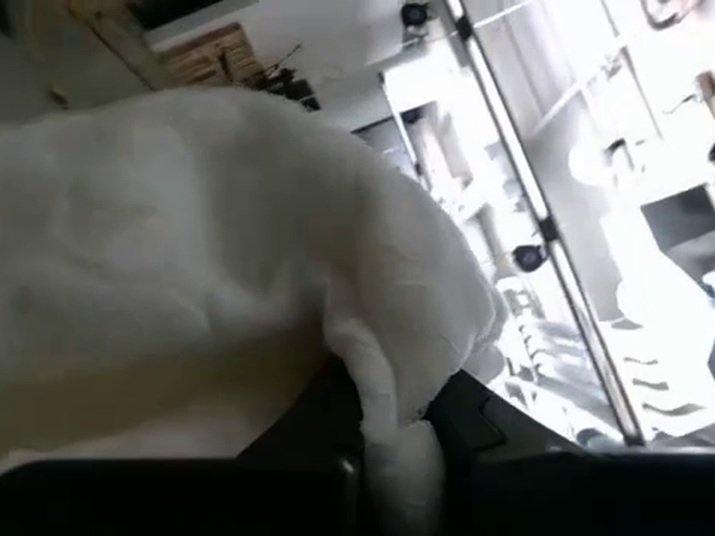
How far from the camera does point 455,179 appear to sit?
17.442ft

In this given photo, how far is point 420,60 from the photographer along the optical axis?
16.297ft

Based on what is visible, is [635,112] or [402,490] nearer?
[402,490]

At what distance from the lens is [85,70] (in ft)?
11.501

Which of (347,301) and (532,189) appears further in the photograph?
(532,189)

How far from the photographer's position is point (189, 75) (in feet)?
17.523

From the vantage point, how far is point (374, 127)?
5.253 metres

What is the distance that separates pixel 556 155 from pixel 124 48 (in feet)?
13.525

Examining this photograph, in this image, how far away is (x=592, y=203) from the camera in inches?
162.98

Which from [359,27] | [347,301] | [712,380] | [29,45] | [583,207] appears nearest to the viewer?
[347,301]

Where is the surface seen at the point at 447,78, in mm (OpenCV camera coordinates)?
(921, -1952, 4998)

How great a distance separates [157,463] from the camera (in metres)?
0.034

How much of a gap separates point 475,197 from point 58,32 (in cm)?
395.8

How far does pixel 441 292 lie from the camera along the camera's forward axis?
94mm

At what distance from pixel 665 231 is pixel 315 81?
3.575 meters

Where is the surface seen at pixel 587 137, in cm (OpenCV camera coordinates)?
(188.6, -107.1, 402.6)

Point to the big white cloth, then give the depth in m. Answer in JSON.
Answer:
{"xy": [379, 383], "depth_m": 0.078}
